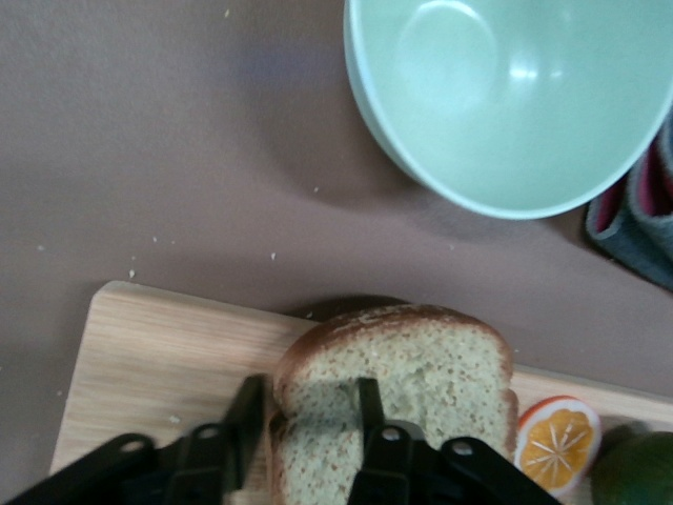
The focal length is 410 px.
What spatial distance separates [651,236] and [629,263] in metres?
0.037

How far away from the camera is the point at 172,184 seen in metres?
0.156

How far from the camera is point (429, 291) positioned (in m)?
0.193

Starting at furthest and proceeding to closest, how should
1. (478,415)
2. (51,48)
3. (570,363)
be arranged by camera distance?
(570,363), (478,415), (51,48)

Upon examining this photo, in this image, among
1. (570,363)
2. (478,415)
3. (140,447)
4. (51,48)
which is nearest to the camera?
(140,447)

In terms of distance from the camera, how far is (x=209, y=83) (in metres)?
0.153

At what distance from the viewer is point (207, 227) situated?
0.162 meters

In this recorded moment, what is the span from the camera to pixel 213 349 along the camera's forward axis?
6.20 inches

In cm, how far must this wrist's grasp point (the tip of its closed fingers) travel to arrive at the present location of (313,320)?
3.5

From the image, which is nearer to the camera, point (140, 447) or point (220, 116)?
point (140, 447)

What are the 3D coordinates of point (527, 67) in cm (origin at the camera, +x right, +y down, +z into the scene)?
(7.8, -7.7, 16.7)

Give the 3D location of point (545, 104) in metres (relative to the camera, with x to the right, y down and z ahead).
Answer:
(0.084, -0.061, 0.165)

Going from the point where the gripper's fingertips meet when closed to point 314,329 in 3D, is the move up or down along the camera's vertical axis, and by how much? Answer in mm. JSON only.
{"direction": "up", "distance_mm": 30}

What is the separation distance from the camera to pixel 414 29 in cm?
15.8

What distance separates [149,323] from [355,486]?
99mm

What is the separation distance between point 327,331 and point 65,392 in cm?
10.6

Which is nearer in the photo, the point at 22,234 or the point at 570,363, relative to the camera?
the point at 22,234

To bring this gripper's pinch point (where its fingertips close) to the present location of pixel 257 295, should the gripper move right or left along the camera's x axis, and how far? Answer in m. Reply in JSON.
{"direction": "left", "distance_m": 0.024}

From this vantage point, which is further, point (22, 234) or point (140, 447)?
point (22, 234)

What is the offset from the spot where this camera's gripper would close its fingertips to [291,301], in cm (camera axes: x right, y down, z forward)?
(-1.0, -3.9, 1.2)

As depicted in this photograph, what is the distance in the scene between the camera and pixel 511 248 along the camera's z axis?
0.201 metres

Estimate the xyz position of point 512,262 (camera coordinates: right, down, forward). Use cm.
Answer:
(8.7, 0.4, 20.3)

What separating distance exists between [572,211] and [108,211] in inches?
8.43

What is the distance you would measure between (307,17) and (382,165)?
0.065 m

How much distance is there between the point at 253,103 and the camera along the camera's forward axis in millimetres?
158

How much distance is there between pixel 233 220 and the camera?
164 mm

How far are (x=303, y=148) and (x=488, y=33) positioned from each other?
9.0 centimetres
